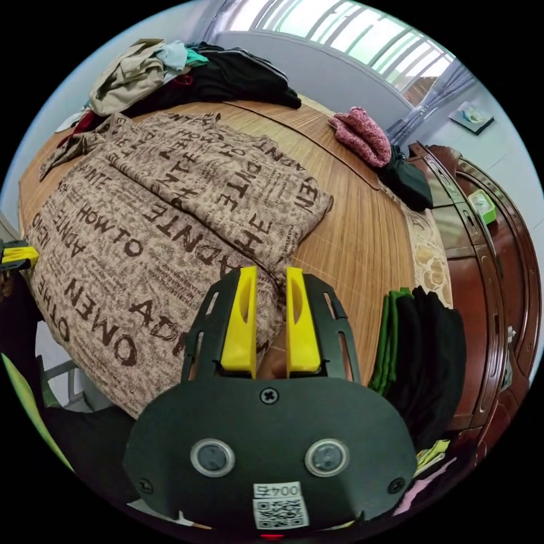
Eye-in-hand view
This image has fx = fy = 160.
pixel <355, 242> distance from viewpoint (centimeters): 33.5
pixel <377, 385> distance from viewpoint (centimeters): 22.8
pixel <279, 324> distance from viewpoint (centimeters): 21.2
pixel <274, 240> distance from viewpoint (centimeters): 22.8
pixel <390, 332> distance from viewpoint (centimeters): 27.2
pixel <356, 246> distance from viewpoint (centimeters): 33.2
